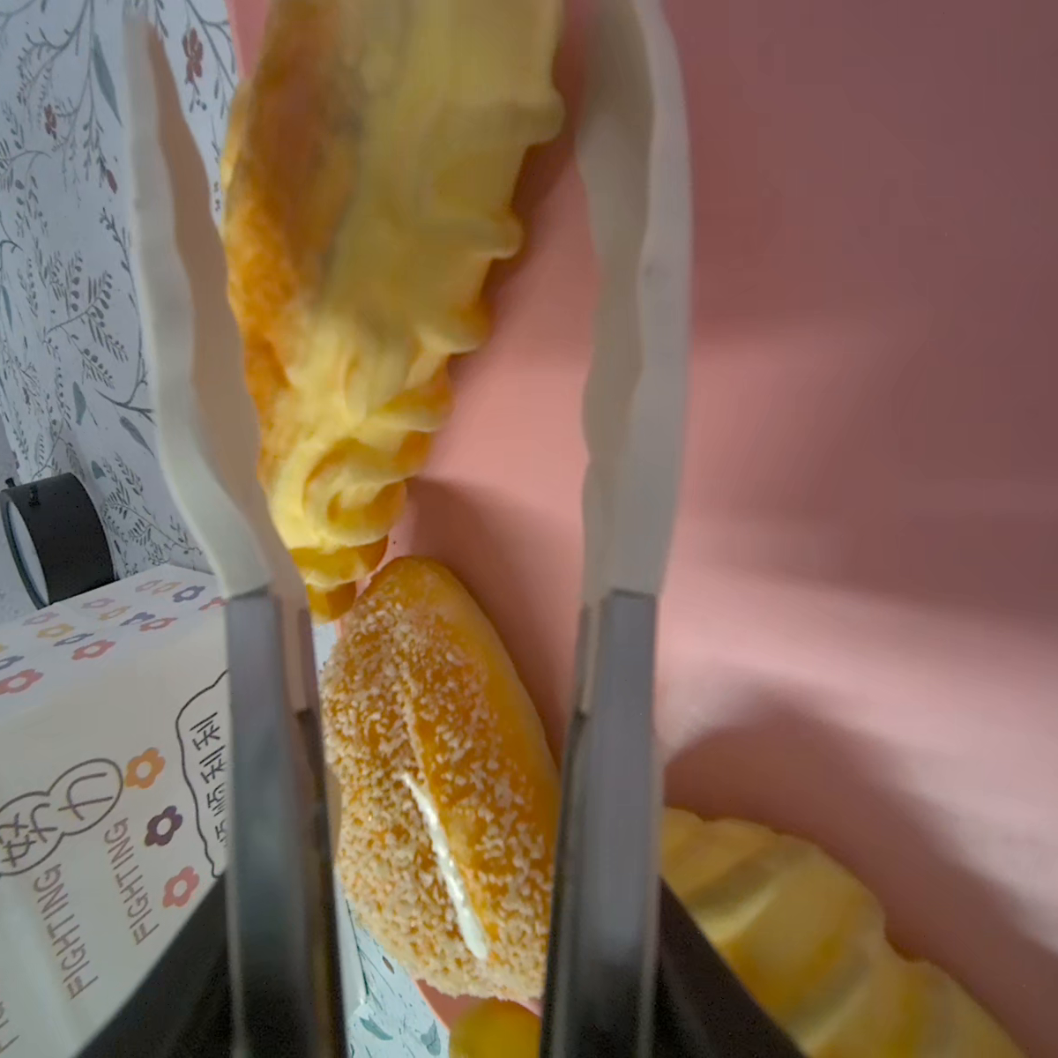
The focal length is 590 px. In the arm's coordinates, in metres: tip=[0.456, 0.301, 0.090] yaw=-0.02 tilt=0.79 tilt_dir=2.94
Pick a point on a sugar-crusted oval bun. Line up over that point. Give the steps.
Sugar-crusted oval bun: at (432, 725)
Where the gripper would land: (626, 678)
Gap right in the image ≈ -0.025 m
Gap up in the image ≈ -0.005 m
Image right, in the arm's axes = (cos(yaw), sin(yaw)) = (cos(-0.02), sin(-0.02)) = (1.000, -0.020)
Image up, in the arm's axes = (-sin(yaw), cos(yaw)) = (0.020, 1.000)
Move = gap right × image right + gap up × image up = -0.025 × (1.000, -0.020) + (-0.005) × (0.020, 1.000) = (-0.025, -0.005) m
Goal = tip + move = (0.456, 0.301) + (-0.025, -0.005) = (0.431, 0.296) m
Distance to move = √((-0.025)² + (-0.005)²) = 0.025 m
Lined up to begin with (within 0.02 m)? 0.025 ≥ 0.02, so no
